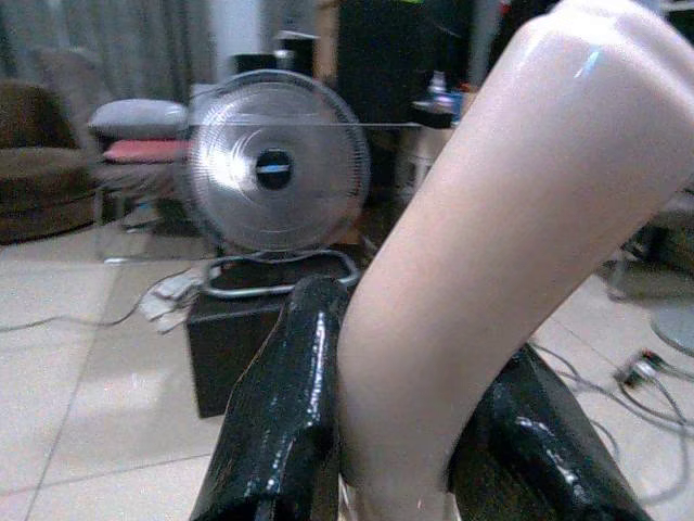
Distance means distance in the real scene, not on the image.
Operator: How far do you reckon the spot at column 22, row 473 is from the spot at column 671, row 194? No need to be exact. Reply in plain English.
Robot: Straight line: 1183 millimeters.
Operator: Given 2000 millimeters, is the spot at column 324, row 114 nearer the camera than that?
Robot: yes
Operator: which one closer to camera, the spot at column 293, row 302 or the spot at column 36, row 443? Reply in plain English.
Robot: The spot at column 293, row 302 is closer.
Operator: Which of the spot at column 22, row 473 and the spot at column 671, row 194 is the camera farther from? Reply in plain English.
Robot: The more distant is the spot at column 22, row 473.
Operator: Can you measure the spot at column 216, row 136 to the spot at column 210, row 114? No need to be exact. Reply in plain English.
Robot: Just about 47 millimeters.
Operator: From where this photo was taken, how far away is the spot at column 210, row 114? No need to be exact. Reply in plain English.
Robot: I'd say 940 millimeters.
